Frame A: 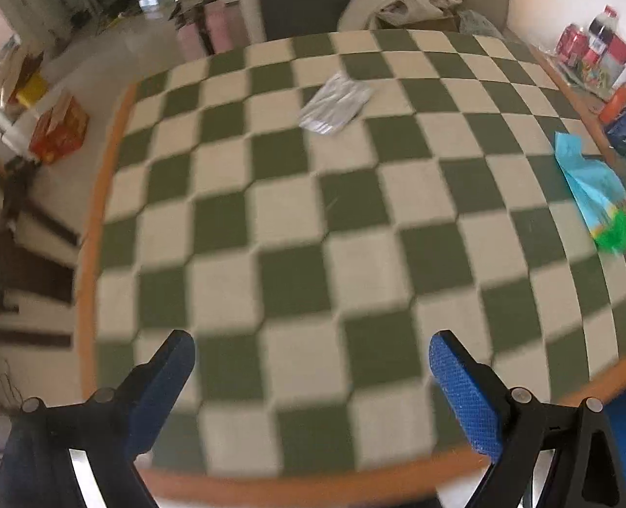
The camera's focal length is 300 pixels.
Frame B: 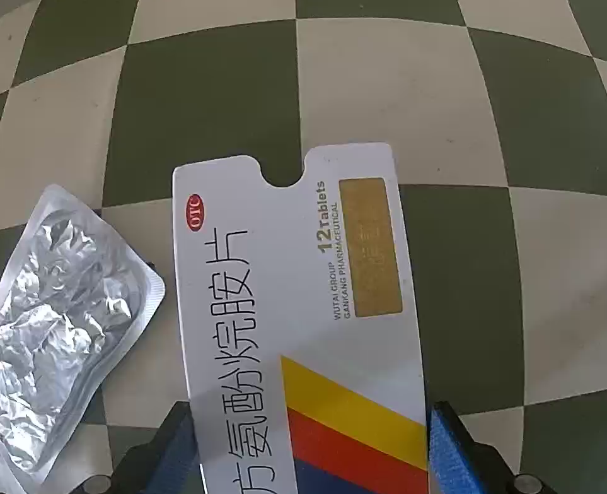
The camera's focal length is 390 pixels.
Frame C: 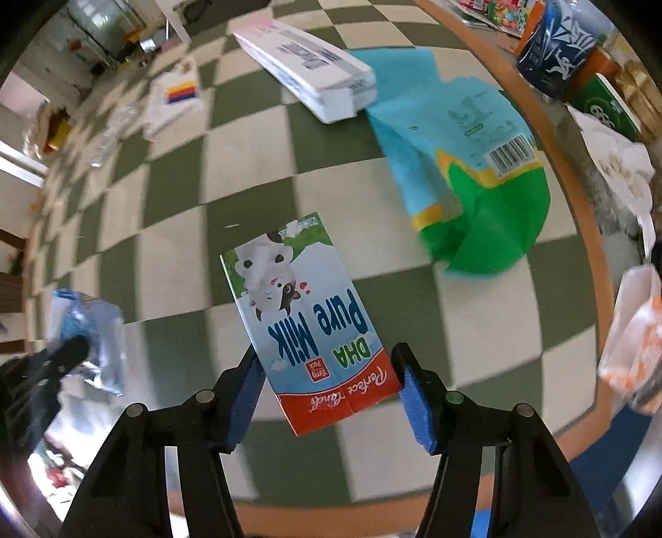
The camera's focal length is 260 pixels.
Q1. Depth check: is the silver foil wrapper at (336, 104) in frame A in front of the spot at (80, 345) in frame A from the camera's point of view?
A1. no

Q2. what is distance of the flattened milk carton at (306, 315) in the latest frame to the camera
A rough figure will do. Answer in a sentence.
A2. The estimated depth of the flattened milk carton at (306, 315) in the latest frame from the camera is 4 in.

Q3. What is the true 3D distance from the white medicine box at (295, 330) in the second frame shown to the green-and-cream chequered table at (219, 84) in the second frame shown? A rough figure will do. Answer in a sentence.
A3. The distance from the white medicine box at (295, 330) in the second frame shown to the green-and-cream chequered table at (219, 84) in the second frame shown is 4 in.

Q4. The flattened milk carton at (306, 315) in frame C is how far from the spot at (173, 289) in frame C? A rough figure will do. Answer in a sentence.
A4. The 3D distance between the spot at (173, 289) in frame C and the flattened milk carton at (306, 315) in frame C comes to 5 in.

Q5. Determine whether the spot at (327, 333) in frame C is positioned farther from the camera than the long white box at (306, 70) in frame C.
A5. no

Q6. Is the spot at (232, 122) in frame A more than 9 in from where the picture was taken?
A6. yes

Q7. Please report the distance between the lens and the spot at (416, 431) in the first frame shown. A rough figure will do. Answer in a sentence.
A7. The spot at (416, 431) in the first frame shown sits 9 in from the camera.

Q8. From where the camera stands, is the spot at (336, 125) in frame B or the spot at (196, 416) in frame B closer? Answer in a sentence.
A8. Between the spot at (336, 125) in frame B and the spot at (196, 416) in frame B, the one closer to the camera is the spot at (196, 416) in frame B.

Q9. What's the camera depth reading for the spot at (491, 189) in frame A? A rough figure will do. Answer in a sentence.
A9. Judging by eye, the spot at (491, 189) in frame A is 13 in from the camera.

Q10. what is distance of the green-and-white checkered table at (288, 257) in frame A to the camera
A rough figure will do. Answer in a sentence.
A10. Along the camera's viewing axis, the green-and-white checkered table at (288, 257) in frame A is 12 in out.

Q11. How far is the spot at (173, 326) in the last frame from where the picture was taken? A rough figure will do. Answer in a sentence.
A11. The depth at the spot at (173, 326) in the last frame is 6 in.

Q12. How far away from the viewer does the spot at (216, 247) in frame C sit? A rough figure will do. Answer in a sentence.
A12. The spot at (216, 247) in frame C sits 7 in from the camera.

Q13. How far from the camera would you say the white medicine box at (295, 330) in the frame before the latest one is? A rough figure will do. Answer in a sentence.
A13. The camera sees the white medicine box at (295, 330) in the frame before the latest one at a depth of 5 in.

